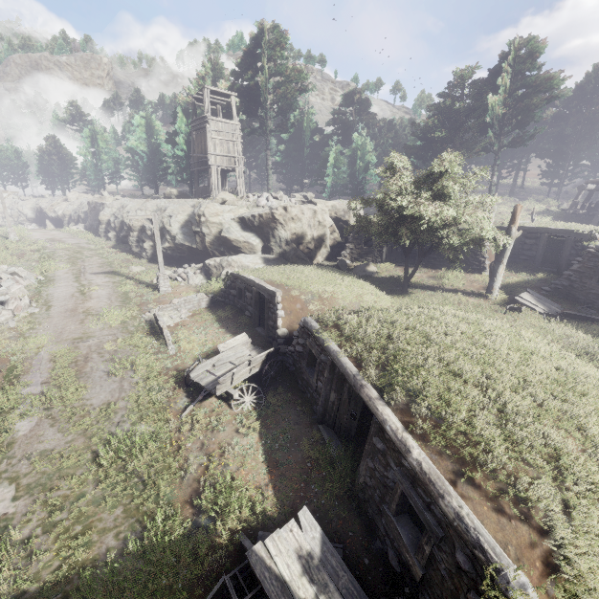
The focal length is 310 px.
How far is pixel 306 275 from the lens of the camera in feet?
51.3

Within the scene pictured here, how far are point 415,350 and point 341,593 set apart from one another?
5.38 m

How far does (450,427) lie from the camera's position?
614cm

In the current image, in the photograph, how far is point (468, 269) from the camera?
1970 centimetres

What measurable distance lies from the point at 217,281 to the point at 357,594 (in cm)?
1797

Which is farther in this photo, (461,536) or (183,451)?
(183,451)

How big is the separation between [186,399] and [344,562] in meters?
6.87

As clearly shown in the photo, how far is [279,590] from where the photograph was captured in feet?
18.8

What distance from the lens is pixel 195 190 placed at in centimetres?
2992

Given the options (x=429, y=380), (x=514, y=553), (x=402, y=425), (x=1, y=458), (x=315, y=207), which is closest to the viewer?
(x=514, y=553)

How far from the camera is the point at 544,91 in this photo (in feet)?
79.4

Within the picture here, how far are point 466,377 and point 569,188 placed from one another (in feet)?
263

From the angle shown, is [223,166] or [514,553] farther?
[223,166]

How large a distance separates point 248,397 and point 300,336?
113 inches

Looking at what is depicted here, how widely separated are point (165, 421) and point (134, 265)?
17.7m

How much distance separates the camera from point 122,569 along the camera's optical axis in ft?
20.0

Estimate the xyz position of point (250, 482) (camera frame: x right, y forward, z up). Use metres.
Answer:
(-1.21, 7.51, -4.50)

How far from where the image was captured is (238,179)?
28.9 meters

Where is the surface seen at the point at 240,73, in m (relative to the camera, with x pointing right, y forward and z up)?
(-5.89, 30.69, 22.65)

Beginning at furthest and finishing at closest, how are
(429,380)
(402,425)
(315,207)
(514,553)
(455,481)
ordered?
(315,207) > (429,380) > (402,425) > (455,481) > (514,553)

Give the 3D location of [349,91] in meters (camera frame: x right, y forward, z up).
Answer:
(5.87, 35.93, 24.37)

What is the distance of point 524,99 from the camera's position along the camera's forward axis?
993 inches
